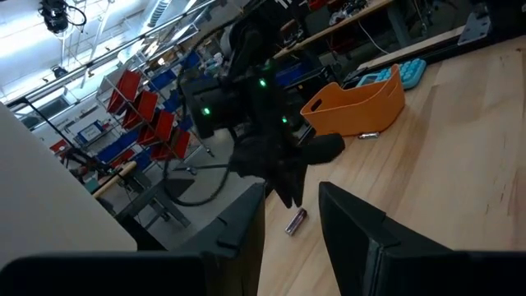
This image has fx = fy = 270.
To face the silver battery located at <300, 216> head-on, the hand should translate 4.8 centimeters right and 19.8 centimeters down.
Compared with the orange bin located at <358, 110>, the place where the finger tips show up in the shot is lower.
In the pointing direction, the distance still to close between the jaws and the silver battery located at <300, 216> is 28.0 centimeters.
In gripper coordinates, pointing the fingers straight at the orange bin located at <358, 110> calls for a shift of 16.6 centimeters right and 4.5 centimeters down.
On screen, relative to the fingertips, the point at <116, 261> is lower.
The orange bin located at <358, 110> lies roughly 43.6 centimeters from the fingertips.
